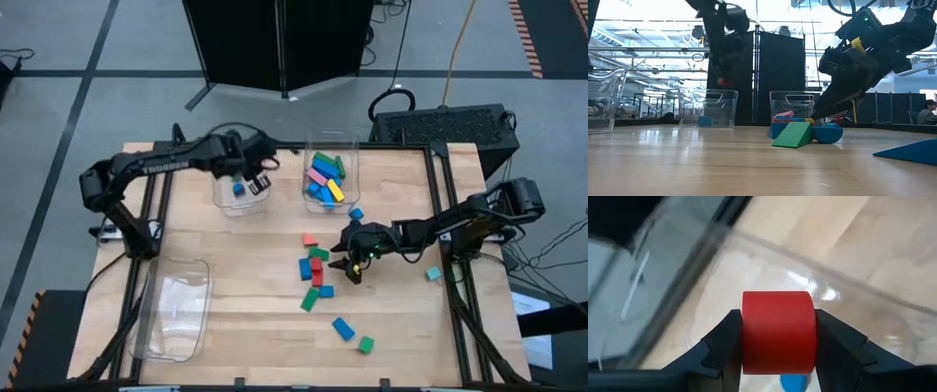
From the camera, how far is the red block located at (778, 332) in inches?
In camera coordinates, the red block located at (778, 332) has a depth of 3.5 in.
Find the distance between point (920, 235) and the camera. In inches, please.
In camera coordinates, point (920, 235) has a depth of 8.8 in.
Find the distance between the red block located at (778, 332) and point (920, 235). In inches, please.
A straight line from the red block located at (778, 332) to point (920, 235) would be 8.0 in long.
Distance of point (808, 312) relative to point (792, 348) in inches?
Point (792, 348) and point (808, 312) sit about 0.6 in from each other.
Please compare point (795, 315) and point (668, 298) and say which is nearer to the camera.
Depth-wise, of point (795, 315) and point (668, 298), the nearer is point (795, 315).
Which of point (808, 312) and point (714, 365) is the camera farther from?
From the camera's viewpoint, the farther of point (808, 312) and point (714, 365) is point (808, 312).
